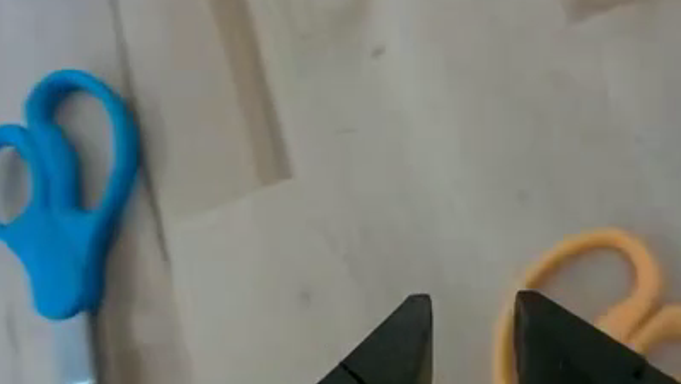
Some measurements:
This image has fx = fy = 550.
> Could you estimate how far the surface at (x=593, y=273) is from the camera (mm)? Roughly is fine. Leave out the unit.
130
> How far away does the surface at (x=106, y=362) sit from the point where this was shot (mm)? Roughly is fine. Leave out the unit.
168
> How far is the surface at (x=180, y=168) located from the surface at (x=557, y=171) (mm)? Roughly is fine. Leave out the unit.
111
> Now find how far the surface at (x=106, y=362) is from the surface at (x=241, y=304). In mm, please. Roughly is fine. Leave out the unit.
45
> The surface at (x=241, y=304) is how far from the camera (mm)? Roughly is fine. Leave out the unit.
159
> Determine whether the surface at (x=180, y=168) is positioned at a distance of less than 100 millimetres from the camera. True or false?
False
